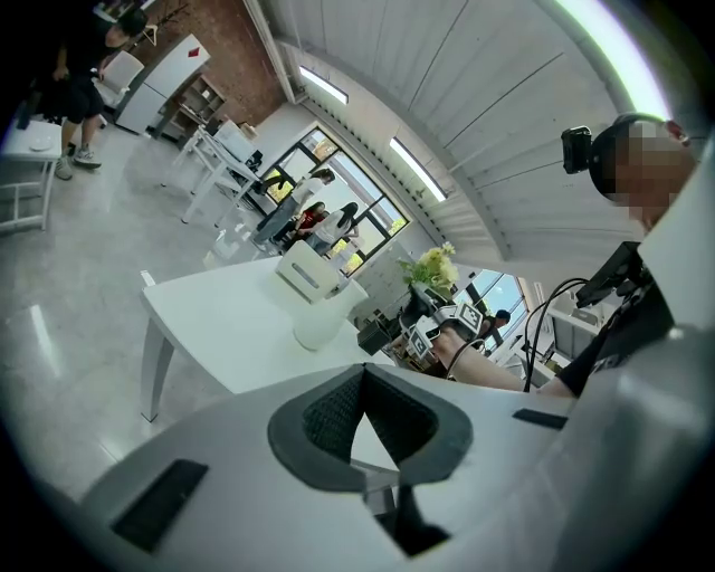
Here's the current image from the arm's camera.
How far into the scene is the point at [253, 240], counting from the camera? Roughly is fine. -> Maybe 8ft.
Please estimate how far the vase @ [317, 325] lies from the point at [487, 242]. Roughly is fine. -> Somewhere around 11ft.
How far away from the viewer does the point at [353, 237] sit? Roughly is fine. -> Approximately 11ft.
